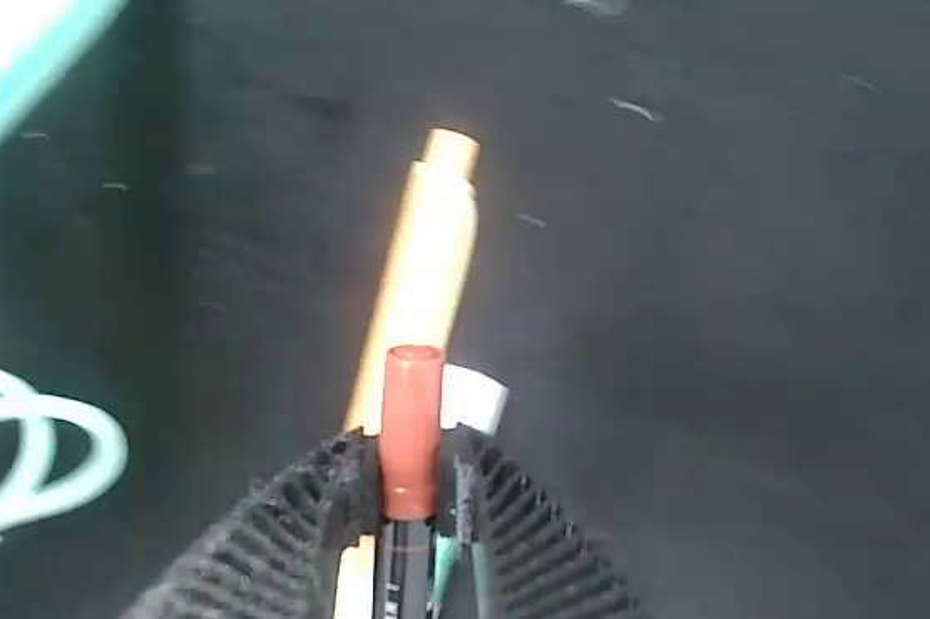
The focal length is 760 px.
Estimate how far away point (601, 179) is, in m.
0.211
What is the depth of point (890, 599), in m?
0.222
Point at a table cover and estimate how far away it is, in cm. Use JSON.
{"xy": [735, 211], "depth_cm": 21.4}
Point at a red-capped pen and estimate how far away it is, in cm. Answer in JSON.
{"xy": [408, 404], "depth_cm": 12.9}
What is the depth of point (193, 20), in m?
0.201
